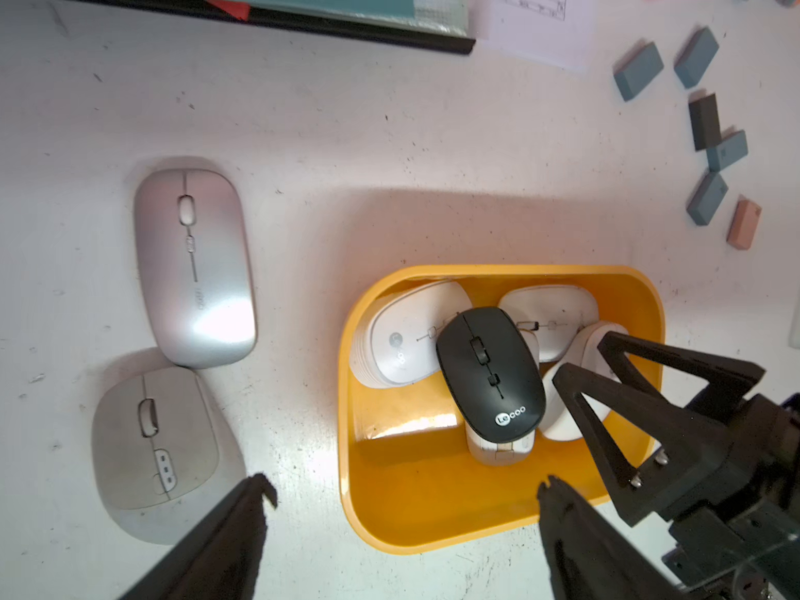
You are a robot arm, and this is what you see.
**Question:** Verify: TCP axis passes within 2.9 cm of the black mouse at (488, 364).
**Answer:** no

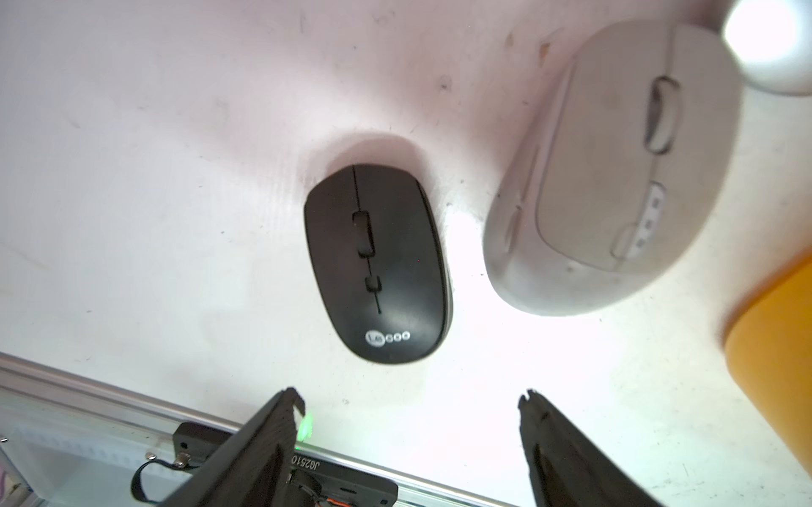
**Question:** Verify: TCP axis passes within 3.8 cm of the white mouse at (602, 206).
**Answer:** no

